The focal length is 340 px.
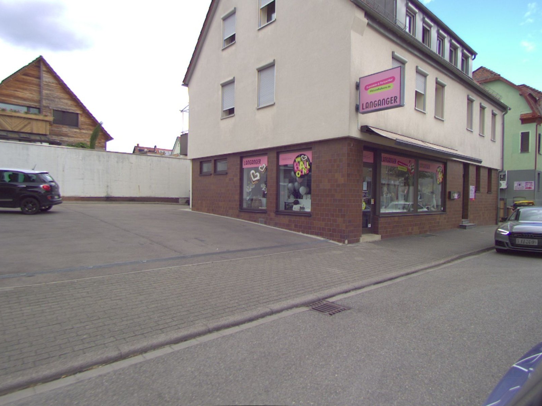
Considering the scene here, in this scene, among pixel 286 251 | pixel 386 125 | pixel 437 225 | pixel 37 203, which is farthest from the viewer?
pixel 437 225

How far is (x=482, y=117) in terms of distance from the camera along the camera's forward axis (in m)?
18.4

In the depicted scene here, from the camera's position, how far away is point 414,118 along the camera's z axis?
1260cm

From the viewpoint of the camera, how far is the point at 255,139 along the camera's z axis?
509 inches

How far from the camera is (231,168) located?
1436 centimetres

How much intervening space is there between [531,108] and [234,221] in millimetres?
28105

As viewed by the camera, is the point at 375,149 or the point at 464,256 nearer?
the point at 464,256

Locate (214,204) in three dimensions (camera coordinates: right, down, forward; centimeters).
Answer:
(-257, 8, 1527)

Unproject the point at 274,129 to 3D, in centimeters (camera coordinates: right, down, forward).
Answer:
(13, -257, 1213)

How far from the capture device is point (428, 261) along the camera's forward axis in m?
8.33

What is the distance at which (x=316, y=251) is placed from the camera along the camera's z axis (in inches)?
335

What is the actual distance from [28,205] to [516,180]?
33.7m

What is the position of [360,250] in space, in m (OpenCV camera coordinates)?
(2.37, 1.21, 9.04)

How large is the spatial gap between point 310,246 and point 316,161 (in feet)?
10.00

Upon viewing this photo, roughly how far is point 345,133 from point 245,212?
5448 millimetres

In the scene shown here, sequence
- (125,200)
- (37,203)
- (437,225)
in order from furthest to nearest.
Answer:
(125,200), (437,225), (37,203)

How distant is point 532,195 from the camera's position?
2805cm

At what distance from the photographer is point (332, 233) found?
1051 centimetres

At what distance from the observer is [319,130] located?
1065cm

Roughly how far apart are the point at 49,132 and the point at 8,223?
19.3 meters

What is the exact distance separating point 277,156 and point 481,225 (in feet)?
39.2

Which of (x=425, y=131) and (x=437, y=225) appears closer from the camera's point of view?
(x=425, y=131)

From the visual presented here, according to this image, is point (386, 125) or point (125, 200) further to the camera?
point (125, 200)
